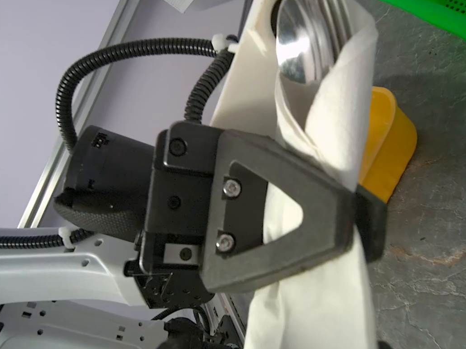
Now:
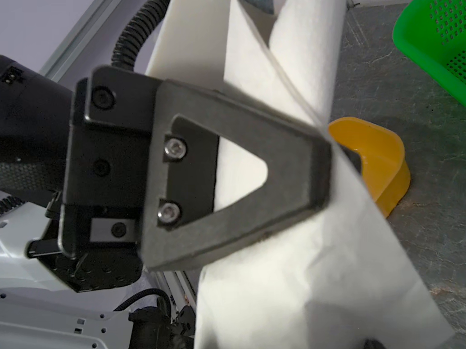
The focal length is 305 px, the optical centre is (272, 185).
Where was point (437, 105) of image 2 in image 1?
[441, 46]
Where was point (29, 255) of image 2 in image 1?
moved
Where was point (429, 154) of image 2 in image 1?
[437, 103]
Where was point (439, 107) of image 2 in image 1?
[443, 48]
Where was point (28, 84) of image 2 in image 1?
moved
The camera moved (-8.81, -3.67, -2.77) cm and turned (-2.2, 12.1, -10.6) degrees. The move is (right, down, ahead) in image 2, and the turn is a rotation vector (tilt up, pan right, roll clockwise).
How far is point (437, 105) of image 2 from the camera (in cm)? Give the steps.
In image 1: (441, 46)
Lens distortion: small, but non-square pixels can throw off triangulation
Depth by eye ≈ 46.2 cm
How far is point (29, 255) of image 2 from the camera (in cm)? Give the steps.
In image 1: it moved, so can't triangulate
Depth by eye ≈ 22.3 cm
